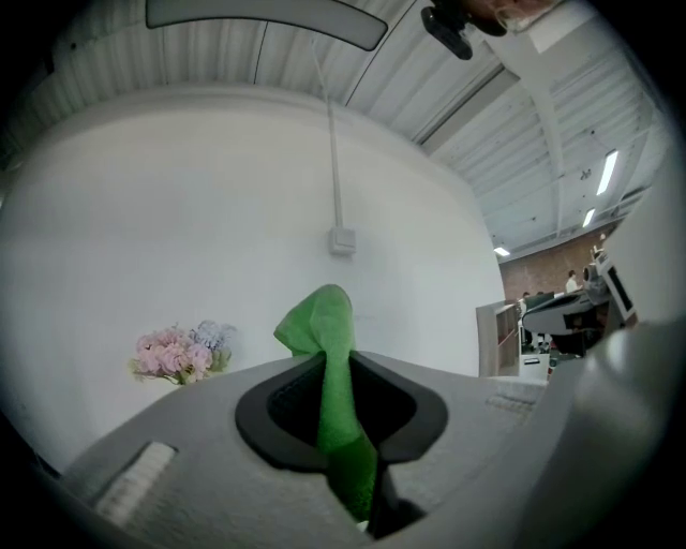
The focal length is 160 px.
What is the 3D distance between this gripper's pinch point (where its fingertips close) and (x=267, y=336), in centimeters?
38.9

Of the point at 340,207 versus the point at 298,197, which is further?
the point at 340,207

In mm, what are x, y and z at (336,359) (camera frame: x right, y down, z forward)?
(-2, 57, 97)

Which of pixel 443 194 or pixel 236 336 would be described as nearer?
pixel 236 336

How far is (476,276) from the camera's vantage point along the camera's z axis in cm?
103.6

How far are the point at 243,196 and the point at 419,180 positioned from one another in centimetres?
111.9

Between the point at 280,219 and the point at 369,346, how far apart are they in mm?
532

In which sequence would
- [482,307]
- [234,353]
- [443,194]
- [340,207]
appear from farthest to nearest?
[443,194] → [482,307] → [340,207] → [234,353]

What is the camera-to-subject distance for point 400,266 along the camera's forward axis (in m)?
0.686

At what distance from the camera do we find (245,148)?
51.8 cm

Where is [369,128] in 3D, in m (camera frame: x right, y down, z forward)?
(0.221, -1.070, 0.957)

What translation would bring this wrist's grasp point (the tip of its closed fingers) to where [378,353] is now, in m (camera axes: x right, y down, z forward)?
(0.133, 0.239, 0.427)

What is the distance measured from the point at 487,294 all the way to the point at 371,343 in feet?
4.086

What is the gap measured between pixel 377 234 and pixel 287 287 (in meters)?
0.435

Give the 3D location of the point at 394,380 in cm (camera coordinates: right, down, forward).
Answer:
(2.6, 5.2, 6.7)

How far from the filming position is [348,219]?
63.1 centimetres

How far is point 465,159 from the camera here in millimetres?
1386

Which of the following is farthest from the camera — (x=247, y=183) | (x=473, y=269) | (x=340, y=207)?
(x=473, y=269)

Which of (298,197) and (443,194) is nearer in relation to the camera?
(298,197)

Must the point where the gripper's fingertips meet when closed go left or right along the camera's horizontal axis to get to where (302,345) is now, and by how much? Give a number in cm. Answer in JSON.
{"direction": "left", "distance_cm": 3.5}

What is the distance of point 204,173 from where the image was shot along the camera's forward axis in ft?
1.404

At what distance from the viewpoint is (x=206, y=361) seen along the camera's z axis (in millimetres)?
198

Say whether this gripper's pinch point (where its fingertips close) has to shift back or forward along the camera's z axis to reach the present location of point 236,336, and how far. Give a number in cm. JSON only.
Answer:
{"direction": "forward", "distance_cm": 26.9}

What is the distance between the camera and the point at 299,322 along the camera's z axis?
11.9 cm

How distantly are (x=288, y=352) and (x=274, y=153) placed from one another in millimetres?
754

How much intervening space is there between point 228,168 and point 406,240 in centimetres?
82.2

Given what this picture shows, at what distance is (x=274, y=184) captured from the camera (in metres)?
0.534
